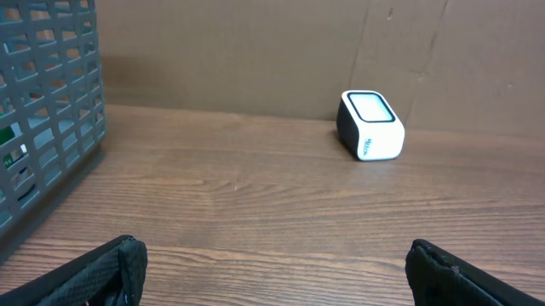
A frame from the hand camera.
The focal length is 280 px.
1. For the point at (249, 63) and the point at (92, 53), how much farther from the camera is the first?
Roughly 22.0 cm.
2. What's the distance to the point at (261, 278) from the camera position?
Approximately 27.2 cm.
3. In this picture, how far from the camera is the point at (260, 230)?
32.4 cm or so.
